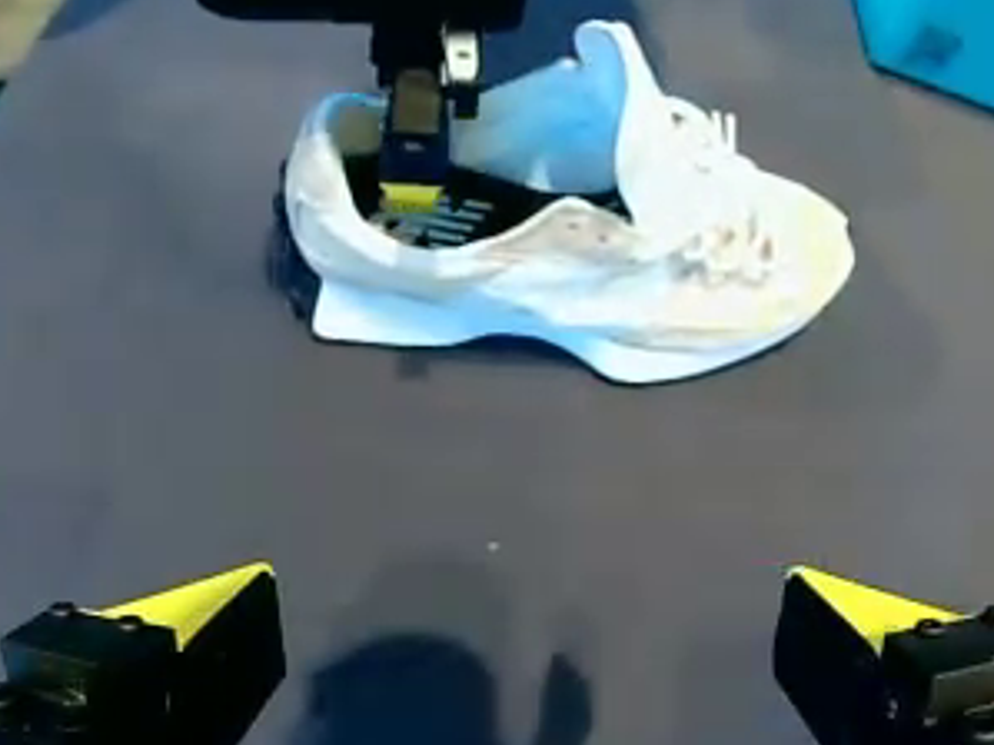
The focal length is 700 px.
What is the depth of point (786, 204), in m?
0.336
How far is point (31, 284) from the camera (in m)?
0.336
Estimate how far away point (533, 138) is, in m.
0.321
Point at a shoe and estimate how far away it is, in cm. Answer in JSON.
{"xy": [606, 231], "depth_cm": 27.0}
